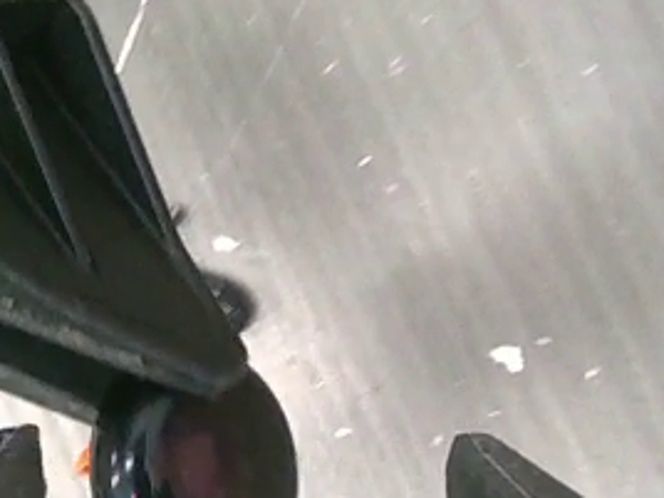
The nearer to the camera, of the spot at [568, 85] and the spot at [224, 370], is the spot at [224, 370].
The camera sees the spot at [491, 130] at a depth of 33 centimeters.
The depth of the spot at [551, 405] is 33 centimeters.
The camera sees the spot at [623, 457] at a depth of 33 centimeters.
The spot at [623, 457] lies at a distance from the spot at [491, 130] of about 12 centimeters.
Between the spot at [551, 405] and the spot at [568, 85], the distance is 11 centimeters.
The distance between the lens and the spot at [392, 276] is 34 centimeters.
In this image, the depth of the spot at [392, 308] is roughly 34 centimeters.
